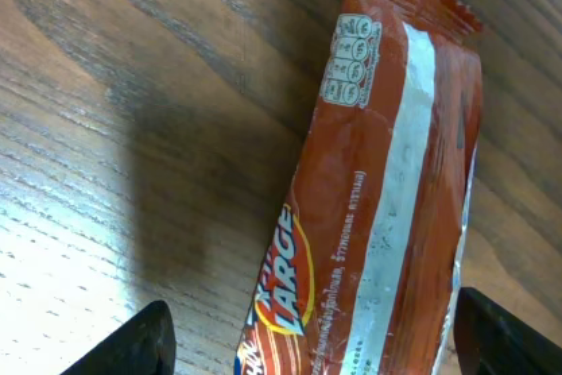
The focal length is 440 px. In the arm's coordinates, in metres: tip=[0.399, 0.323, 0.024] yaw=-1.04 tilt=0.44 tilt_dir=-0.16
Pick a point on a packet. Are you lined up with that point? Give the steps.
Packet: at (348, 324)
Going straight down, the gripper lands at: (302, 334)
Gap right in the image ≈ 0.006 m
Gap up in the image ≈ 0.006 m
Image right, in the arm's axes = (cos(yaw), sin(yaw)) = (cos(-1.04), sin(-1.04)) = (0.506, -0.862)
Image up, in the arm's axes = (-sin(yaw), cos(yaw)) = (0.862, 0.506)
Move = gap right × image right + gap up × image up = 0.006 × (0.506, -0.862) + 0.006 × (0.862, 0.506) = (0.008, -0.002) m
Target = tip + move = (0.399, 0.323) + (0.008, -0.002) = (0.407, 0.321) m
Length of the move = √(0.008² + (-0.002)²) = 0.008 m
Lined up (within 0.02 m)? 0.008 < 0.02, so yes
